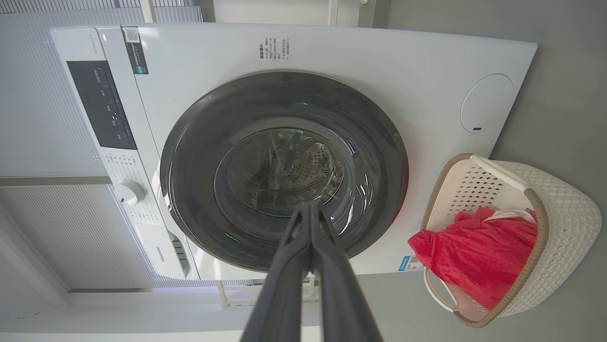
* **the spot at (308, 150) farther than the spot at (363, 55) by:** 12.2 cm
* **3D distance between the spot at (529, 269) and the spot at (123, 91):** 64.4 cm
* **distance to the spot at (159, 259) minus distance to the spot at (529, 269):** 30.3 cm
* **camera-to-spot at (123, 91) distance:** 37.0 cm
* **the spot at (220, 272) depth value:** 61.8 cm
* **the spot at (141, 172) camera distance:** 45.8 cm
